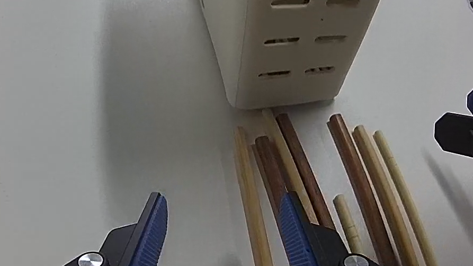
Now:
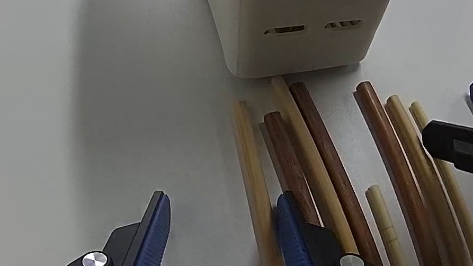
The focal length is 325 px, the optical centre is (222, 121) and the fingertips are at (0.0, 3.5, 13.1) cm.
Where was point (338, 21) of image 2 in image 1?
[317, 67]
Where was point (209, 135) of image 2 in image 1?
[209, 154]
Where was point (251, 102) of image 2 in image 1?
[246, 127]
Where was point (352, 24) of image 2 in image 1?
[328, 68]
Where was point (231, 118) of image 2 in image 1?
[228, 142]
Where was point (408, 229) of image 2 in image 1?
[370, 240]
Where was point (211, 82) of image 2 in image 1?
[211, 112]
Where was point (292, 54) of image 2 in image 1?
[278, 92]
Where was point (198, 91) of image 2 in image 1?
[202, 119]
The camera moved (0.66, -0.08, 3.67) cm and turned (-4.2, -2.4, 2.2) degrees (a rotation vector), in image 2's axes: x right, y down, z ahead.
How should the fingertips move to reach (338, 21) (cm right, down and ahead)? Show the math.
In image 1: (317, 67)
Lens distortion: too large to triangulate
Estimated depth ≈ 12.1 cm
Right of the camera ≈ 4.7 cm
Down from the camera ≈ -4.0 cm
Offset = (right, down, depth) − fingertips = (4.7, -4.0, 12.1) − (0.0, 3.5, 13.1) = (4.7, -7.5, -1.0) cm
Between the fingers? no
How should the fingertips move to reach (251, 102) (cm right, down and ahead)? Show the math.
In image 1: (246, 127)
Lens distortion: small
With the camera's turn undone = (246, 127) rotated by (4.2, 2.4, -2.2) degrees = (260, 102)
Shift in x = 260 − 251 = 9 px, too small to triangulate
Estimated depth ≈ 14.3 cm
Right of the camera = (x − centre x) × depth ÷ focal length = (251 − 222) × 14.3 ÷ 325 = 1.3 cm
Down from the camera = (y − centre y) × depth ÷ focal length = (102 − 121) × 14.3 ÷ 325 = -0.8 cm
Offset = (right, down, depth) − fingertips = (1.3, -0.8, 14.3) − (0.0, 3.5, 13.1) = (1.3, -4.3, 1.2) cm
Between the fingers? no
